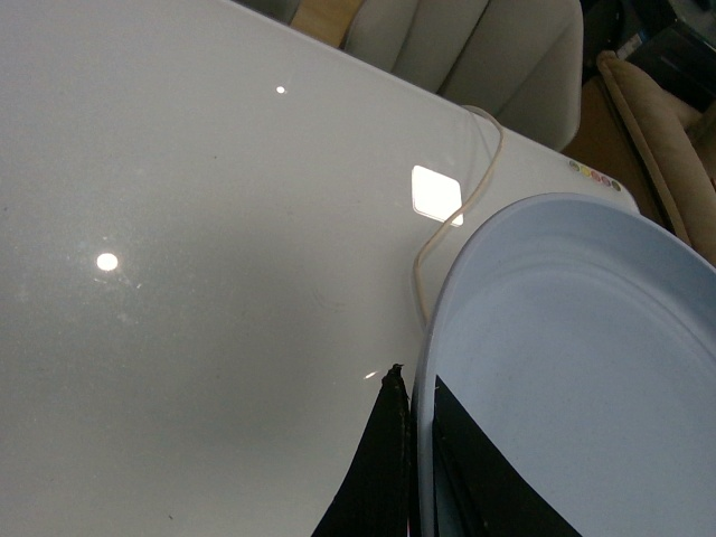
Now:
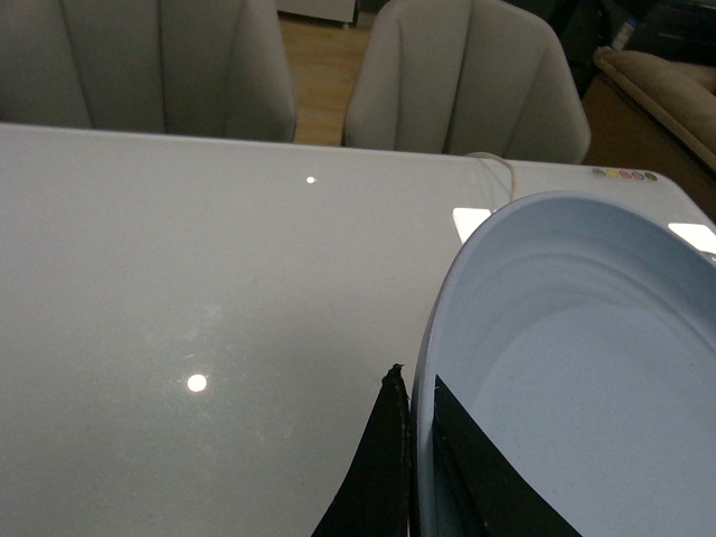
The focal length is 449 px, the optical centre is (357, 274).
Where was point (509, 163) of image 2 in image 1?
[502, 129]
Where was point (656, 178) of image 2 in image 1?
[619, 188]
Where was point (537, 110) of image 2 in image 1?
[539, 85]
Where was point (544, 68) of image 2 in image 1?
[560, 44]
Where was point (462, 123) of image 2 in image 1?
[464, 72]
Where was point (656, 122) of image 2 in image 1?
[629, 140]
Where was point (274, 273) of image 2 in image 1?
[236, 157]
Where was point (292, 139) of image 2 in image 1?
[289, 21]
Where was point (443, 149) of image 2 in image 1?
[439, 88]
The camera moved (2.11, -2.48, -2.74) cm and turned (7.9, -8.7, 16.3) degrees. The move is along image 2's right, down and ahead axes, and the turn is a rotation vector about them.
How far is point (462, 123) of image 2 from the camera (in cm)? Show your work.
In image 1: (464, 72)
Lens distortion: small
Corrected for the turn = (464, 72) rotated by (-7.9, 8.7, -16.3) degrees = (478, 105)
Parallax in y = 105 - 123 = -18 px
Pixels from centre = 105 - 274 = -169 px
Depth = (focal length · move down - pixels from centre · move ahead) / parallax = (449 · (-2.48) - (-169) · (-2.74)) / (-18) = (-1113.52 - 463.06) / (-18) = -1576.58 / (-18) = 87.6 cm
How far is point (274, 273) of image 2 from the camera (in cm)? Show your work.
In image 1: (236, 157)
Lens distortion: small
Corrected for the turn = (236, 157) rotated by (-7.9, 8.7, -16.3) degrees = (290, 250)
Parallax in y = 250 - 273 = -23 px
Pixels from centre = 250 - 274 = -24 px
Depth = (focal length · move down - pixels from centre · move ahead) / parallax = (449 · (-2.48) - (-24) · (-2.74)) / (-23) = (-1113.52 - 65.76) / (-23) = -1179.28 / (-23) = 51.3 cm
